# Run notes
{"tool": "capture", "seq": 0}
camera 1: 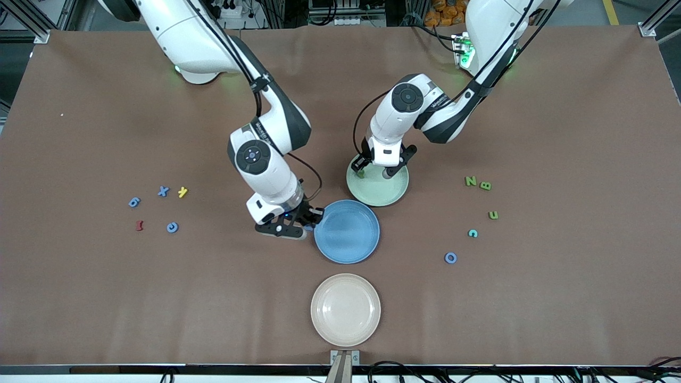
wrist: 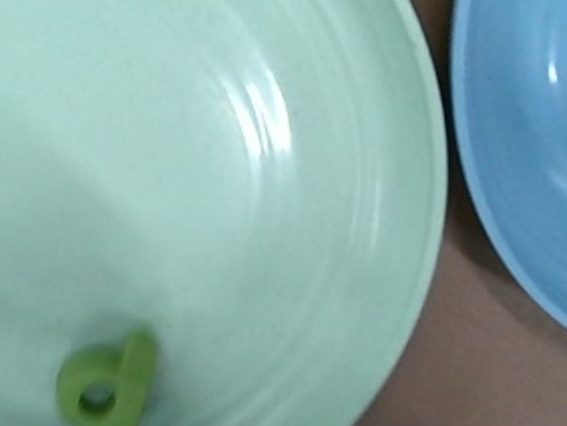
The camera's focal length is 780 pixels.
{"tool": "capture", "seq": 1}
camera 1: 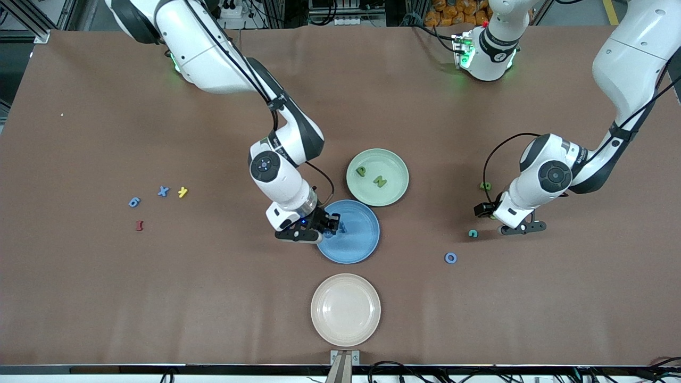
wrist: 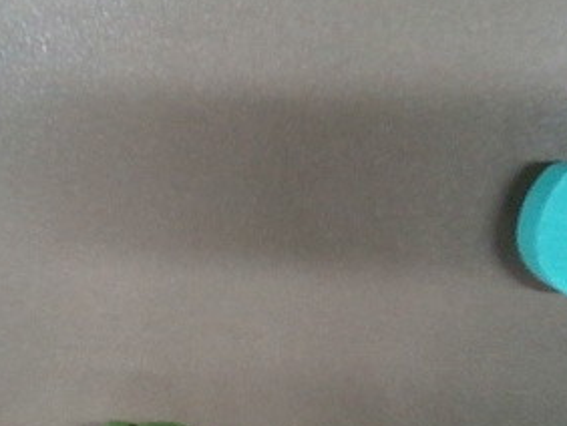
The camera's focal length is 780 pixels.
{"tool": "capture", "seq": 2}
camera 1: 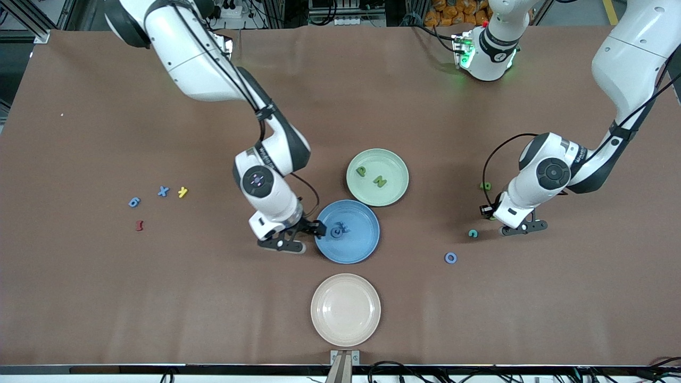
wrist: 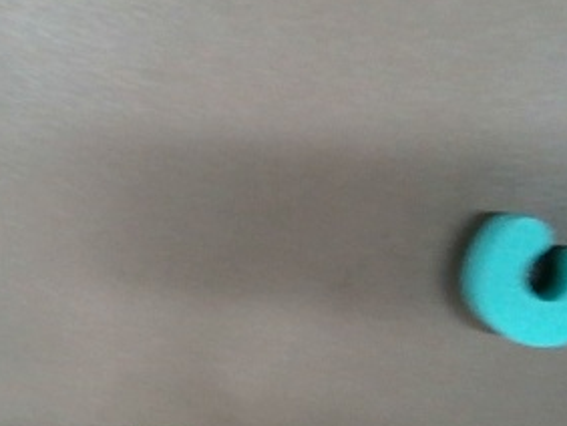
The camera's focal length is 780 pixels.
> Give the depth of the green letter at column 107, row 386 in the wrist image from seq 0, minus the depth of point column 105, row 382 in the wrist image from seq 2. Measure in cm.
6.3 cm.
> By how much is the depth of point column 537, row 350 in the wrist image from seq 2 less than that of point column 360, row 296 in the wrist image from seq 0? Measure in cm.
6.0 cm.
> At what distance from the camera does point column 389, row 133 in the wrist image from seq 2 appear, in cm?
14.9 cm.
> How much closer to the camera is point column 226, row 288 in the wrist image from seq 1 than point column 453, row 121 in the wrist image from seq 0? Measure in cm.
7.8 cm.
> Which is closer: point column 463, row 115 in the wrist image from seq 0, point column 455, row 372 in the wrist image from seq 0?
Point column 463, row 115 in the wrist image from seq 0.
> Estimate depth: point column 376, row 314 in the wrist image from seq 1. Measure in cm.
14.5 cm.
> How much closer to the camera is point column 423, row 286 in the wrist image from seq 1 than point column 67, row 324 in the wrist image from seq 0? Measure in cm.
6.5 cm.
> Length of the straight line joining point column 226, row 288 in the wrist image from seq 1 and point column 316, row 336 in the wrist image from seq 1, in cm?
1.9 cm.
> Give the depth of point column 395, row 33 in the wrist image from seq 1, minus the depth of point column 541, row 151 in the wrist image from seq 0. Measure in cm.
-8.9 cm.
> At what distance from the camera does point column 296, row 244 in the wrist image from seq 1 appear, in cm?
14.1 cm.
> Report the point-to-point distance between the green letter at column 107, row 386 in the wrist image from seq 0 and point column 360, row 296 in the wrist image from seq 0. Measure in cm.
7.5 cm.
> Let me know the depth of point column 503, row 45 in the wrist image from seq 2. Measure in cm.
14.8 cm.
